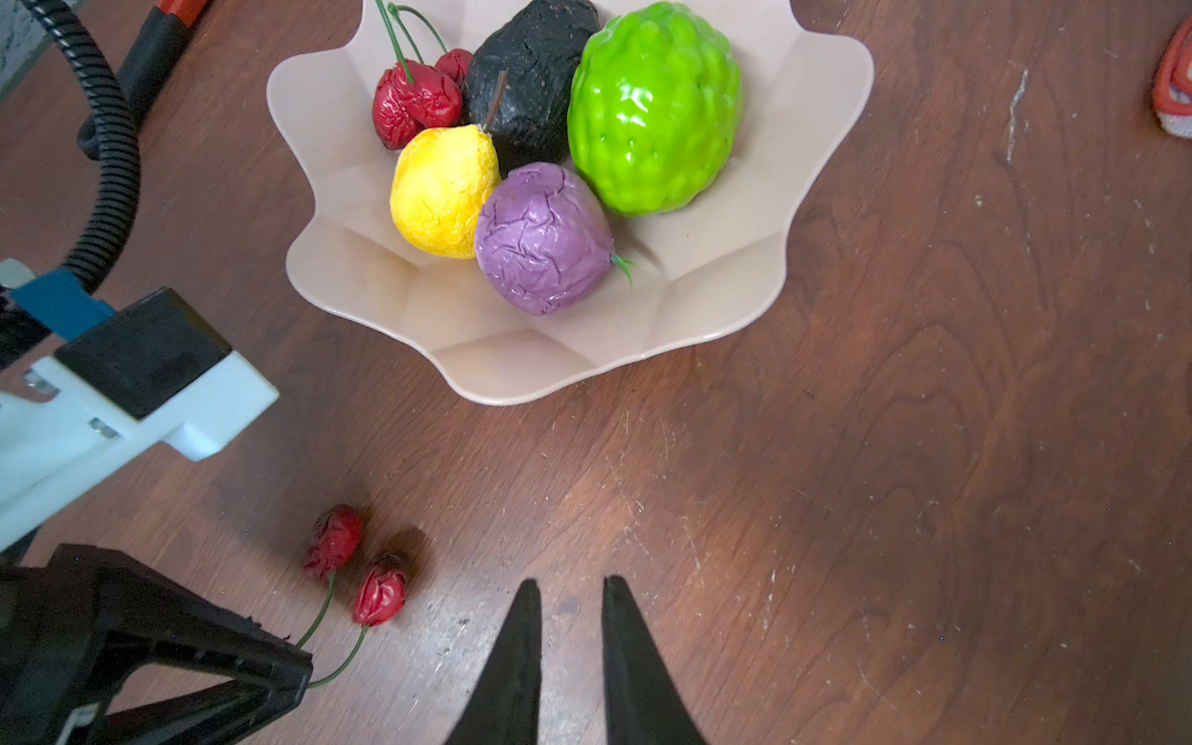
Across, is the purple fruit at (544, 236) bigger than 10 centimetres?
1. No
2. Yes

1.

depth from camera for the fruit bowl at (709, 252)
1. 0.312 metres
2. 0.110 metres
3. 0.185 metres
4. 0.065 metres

3.

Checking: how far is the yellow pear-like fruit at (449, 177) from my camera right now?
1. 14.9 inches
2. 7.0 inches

2.

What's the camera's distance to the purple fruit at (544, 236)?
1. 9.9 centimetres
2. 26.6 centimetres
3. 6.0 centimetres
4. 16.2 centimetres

4.

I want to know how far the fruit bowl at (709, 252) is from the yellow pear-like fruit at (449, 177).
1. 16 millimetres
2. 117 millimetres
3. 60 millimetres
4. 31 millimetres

2.

